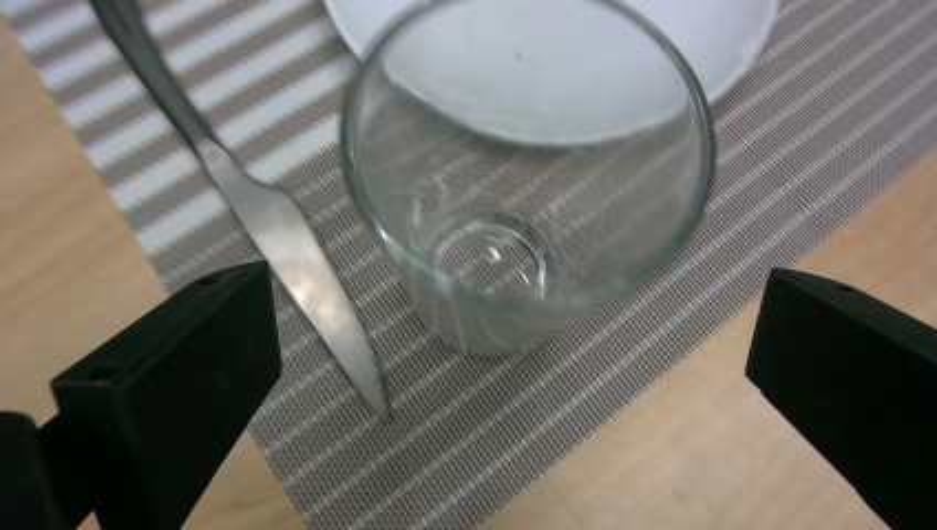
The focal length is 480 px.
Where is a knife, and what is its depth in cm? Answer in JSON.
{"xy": [264, 208], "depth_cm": 18.6}
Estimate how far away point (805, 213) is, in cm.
19.3
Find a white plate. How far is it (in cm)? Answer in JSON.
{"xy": [717, 29], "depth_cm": 20.1}
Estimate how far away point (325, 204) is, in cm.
19.1
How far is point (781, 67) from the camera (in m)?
0.210
